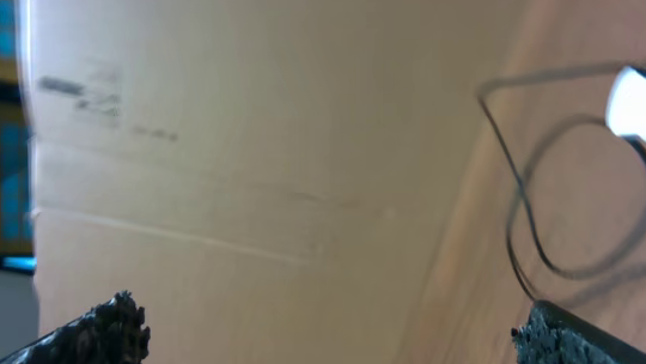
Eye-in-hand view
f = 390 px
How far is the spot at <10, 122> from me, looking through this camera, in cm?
About 262.3cm.

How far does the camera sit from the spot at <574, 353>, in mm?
About 75mm.

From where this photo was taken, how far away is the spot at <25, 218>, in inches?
About 114.7in.

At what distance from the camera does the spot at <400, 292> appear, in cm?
About 78.0cm.

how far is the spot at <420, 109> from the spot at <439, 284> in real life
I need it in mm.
About 317mm.

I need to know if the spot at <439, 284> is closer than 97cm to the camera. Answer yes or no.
Yes.

